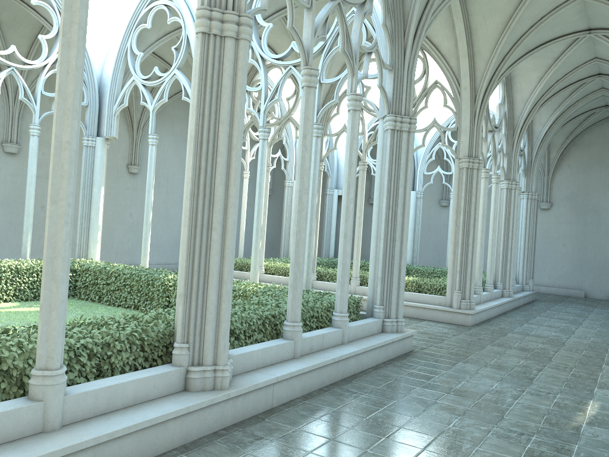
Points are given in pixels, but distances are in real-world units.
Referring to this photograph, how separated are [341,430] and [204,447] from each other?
55.1 inches

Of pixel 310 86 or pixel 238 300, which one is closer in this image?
pixel 310 86

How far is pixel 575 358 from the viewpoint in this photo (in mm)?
9633

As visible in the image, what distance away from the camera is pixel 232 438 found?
16.1 feet

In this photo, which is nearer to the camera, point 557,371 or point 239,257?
point 557,371

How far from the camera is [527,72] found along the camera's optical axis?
15.7 metres

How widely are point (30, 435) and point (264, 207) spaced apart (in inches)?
508

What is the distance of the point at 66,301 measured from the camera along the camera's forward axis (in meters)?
4.05

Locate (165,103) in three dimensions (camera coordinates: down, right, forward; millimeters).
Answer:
(-4785, -5333, 20254)

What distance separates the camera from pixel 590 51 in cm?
1529

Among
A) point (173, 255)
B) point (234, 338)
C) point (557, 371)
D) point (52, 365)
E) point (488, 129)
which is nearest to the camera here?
point (52, 365)

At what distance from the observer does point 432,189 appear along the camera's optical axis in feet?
87.5

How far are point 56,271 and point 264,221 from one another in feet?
41.3

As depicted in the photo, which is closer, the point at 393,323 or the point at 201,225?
the point at 201,225

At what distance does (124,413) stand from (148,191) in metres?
8.86

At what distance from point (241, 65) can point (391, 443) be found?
3943 millimetres

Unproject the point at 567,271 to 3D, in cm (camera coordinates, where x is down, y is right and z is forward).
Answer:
(190, 1158, 2322)

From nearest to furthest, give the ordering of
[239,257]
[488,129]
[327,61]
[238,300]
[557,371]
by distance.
[238,300] → [557,371] → [327,61] → [488,129] → [239,257]

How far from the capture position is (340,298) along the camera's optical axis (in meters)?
7.79

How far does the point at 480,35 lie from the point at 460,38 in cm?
45

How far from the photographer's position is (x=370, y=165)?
23968mm

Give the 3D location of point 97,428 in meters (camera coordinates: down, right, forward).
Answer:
(1.52, -1.57, 4.00)

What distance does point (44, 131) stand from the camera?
667 inches
